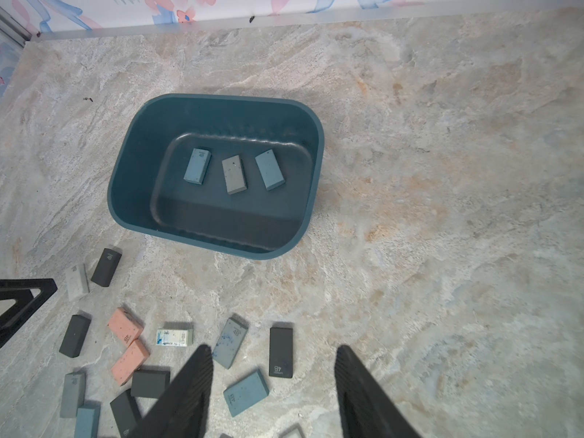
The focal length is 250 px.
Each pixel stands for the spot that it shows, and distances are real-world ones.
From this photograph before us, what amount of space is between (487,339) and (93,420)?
17.16 inches

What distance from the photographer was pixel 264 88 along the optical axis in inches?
13.95

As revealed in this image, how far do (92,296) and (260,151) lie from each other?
0.296 metres

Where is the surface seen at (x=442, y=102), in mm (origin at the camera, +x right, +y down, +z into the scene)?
(180, -131, 310)

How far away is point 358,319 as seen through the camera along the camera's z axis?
26.7 centimetres

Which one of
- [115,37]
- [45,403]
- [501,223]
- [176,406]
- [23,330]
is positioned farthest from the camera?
[115,37]

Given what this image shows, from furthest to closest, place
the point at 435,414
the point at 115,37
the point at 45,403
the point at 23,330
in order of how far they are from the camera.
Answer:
the point at 115,37 > the point at 23,330 > the point at 45,403 > the point at 435,414

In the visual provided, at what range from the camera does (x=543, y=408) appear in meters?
0.230

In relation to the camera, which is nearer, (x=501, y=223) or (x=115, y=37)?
(x=501, y=223)

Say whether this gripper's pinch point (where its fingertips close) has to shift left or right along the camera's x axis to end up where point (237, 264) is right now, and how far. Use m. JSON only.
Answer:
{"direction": "left", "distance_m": 0.062}

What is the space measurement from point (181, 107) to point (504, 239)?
390 mm

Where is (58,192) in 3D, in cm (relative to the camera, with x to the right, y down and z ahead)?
(-37.8, -4.1, 37.3)

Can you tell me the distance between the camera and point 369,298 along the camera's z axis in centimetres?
27.0

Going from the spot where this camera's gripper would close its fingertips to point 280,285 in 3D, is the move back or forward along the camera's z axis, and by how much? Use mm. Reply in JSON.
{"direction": "forward", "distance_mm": 192}

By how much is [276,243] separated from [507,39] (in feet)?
1.189

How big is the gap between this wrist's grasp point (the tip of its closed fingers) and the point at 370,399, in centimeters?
3.9

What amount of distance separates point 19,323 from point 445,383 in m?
0.422

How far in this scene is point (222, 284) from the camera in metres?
0.297

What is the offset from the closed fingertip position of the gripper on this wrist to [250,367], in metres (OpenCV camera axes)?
(-0.041, 0.103, 0.176)

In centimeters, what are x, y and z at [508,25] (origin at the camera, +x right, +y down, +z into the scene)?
(26.4, -22.1, 32.1)

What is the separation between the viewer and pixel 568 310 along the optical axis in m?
0.244

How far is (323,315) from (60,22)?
2.400 ft

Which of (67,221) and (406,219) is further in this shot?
(67,221)

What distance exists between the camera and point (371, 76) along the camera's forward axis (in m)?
0.333

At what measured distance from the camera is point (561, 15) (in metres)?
0.313

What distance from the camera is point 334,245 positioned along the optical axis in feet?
0.945

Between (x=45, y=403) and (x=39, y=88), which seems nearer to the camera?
(x=45, y=403)
